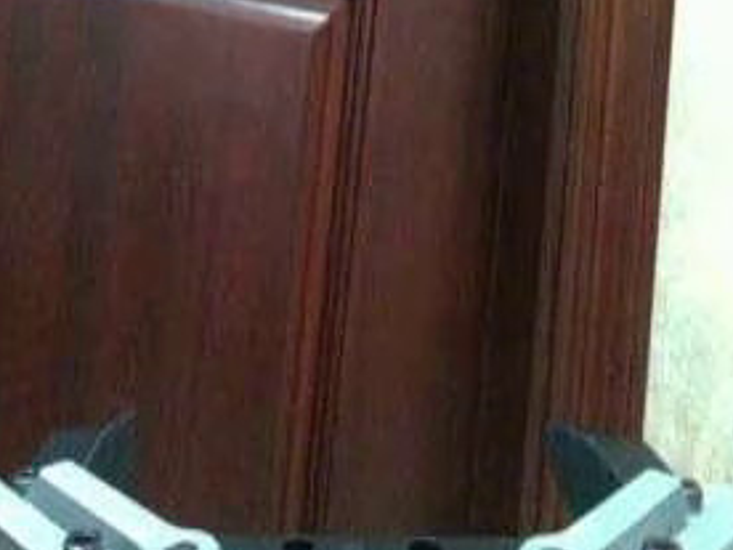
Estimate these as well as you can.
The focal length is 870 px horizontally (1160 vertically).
[request] Find the distance between the spot at (19,123) and the camera. Give it in metres.
[reply] 0.637 m
[request] Need depth of the spot at (646,391) from the camera. Give it in metres.
[reply] 0.619 m
[request] Depth estimate for the spot at (489,160), please. Give it in metres.
[reply] 0.696 m
[request] distance from camera to the spot at (399,163), in metres?
[reply] 0.690 m
